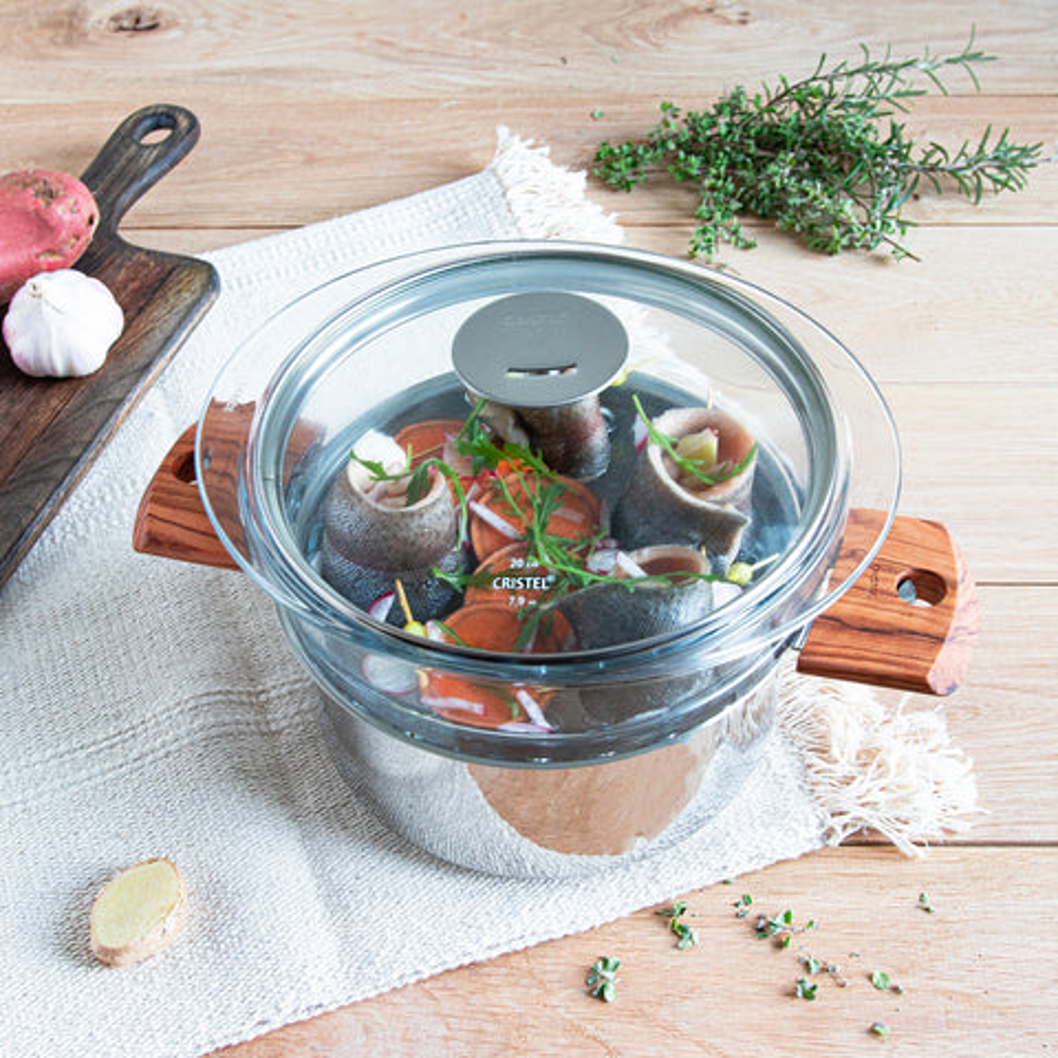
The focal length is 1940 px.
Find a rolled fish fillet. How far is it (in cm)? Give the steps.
Location: (391, 538)
Opposite edges: (342, 472), (444, 611)
Span in pixels = √((444 - 342)² + (611 - 472)²) = 172 px
Actual span ≈ 6.0 cm
Distance from the camera = focal length × actual span / span in pixels = 1940 × 6.0 / 172 = 67.7 cm
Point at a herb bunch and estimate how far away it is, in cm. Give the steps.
Location: (818, 155)
Opposite edges: (594, 173), (1039, 146)
Span in pixels = √((1039 - 594)² + (173 - 146)²) = 446 px
Actual span ≈ 23.2 cm
Distance from the camera = focal length × actual span / span in pixels = 1940 × 23.2 / 446 = 100.9 cm
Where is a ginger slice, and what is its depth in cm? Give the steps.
Location: (137, 913)
Opposite edges: (100, 959), (175, 865)
Span in pixels = √((175 - 100)² + (959 - 865)²) = 120 px
Actual span ≈ 4.4 cm
Distance from the camera = focal length × actual span / span in pixels = 1940 × 4.4 / 120 = 71.1 cm
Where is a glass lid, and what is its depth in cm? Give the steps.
Location: (543, 455)
Opposite edges: (199, 448), (893, 461)
Span in pixels = √((893 - 199)² + (461 - 448)²) = 694 px
Actual span ≈ 24.9 cm
Distance from the camera = focal length × actual span / span in pixels = 1940 × 24.9 / 694 = 69.6 cm
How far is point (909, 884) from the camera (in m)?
0.735
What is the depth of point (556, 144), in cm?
105.5
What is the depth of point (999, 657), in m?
0.806
